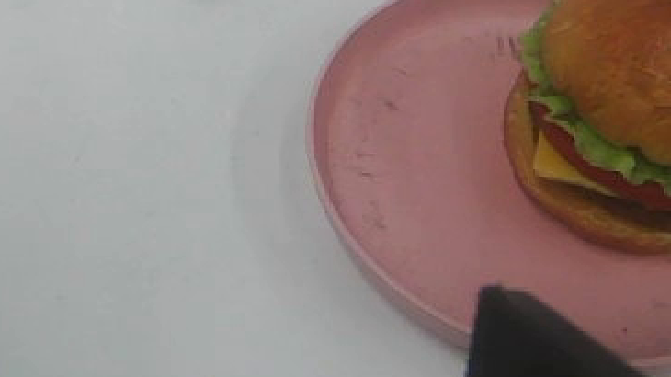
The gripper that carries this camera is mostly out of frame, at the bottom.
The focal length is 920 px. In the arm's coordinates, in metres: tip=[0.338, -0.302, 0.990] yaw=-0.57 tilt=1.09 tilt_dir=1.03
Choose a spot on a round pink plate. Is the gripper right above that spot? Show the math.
Round pink plate: pixel (418, 171)
Going straight down, the gripper lands: below the image
Error right in the image ~ 0.088 m
Error up in the image ~ 0.199 m
Image right, in the arm's axes = (cos(yaw), sin(yaw)) = (cos(-0.57), sin(-0.57)) = (0.842, -0.540)
Image up, in the arm's axes = (-sin(yaw), cos(yaw)) = (0.540, 0.842)
Move = error right * image right + error up * image up = 0.088 * (0.842, -0.540) + 0.199 * (0.540, 0.842) = (0.182, 0.120) m
Target = tip + move = (0.338, -0.302) + (0.182, 0.120) = (0.520, -0.182) m
Distance to move = sqrt(0.182**2 + 0.120**2) = 0.218 m
Lined up (within 0.02 m)? 0.218 >= 0.02, so no
